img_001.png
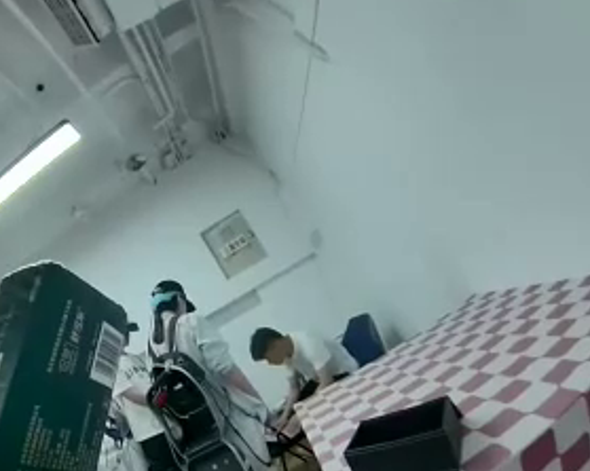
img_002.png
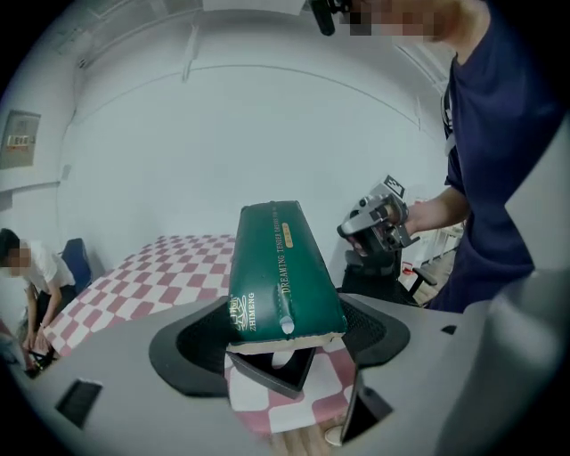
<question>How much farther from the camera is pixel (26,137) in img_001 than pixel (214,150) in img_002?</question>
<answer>1.26m</answer>
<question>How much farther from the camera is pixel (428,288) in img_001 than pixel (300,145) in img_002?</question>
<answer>1.06m</answer>
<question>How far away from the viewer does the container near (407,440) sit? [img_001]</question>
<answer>0.53m</answer>
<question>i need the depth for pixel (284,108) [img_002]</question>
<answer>0.78m</answer>
